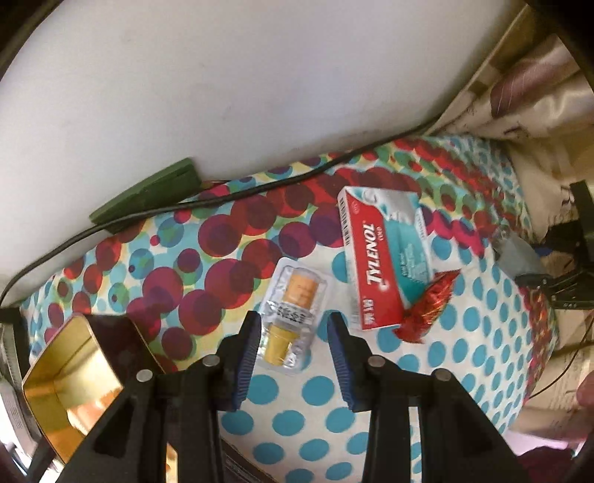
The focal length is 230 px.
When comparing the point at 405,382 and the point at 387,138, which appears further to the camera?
the point at 387,138

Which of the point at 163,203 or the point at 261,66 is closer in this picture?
the point at 261,66

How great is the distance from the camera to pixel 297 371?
146 millimetres

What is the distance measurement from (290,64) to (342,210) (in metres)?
0.11

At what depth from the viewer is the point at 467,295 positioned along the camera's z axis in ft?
0.58

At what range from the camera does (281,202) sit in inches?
6.96

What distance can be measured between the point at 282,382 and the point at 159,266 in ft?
0.41

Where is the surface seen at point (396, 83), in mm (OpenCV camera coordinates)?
(85, -148, 146)

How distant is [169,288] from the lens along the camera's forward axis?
15.0cm

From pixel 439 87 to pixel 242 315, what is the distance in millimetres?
288

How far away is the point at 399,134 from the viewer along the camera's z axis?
0.707 feet

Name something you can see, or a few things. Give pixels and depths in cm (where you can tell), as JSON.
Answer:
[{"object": "red Tylenol box", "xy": [382, 260], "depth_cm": 15.5}, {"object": "open gold tin", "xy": [71, 386]}, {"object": "red foil candy", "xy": [431, 308], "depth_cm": 12.6}, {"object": "green block", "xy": [149, 193], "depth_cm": 14.5}, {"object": "black cable", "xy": [223, 199]}, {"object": "clear blister pack", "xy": [291, 321]}]

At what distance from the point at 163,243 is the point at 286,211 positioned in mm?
101

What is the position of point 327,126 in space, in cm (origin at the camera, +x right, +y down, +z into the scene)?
(2.4, -10.7, 17.3)

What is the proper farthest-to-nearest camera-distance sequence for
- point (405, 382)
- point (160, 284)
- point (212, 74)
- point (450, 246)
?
point (450, 246) → point (160, 284) → point (212, 74) → point (405, 382)

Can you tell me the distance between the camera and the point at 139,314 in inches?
5.54

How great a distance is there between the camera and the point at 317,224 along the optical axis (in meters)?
0.17

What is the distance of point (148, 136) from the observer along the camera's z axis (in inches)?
4.19
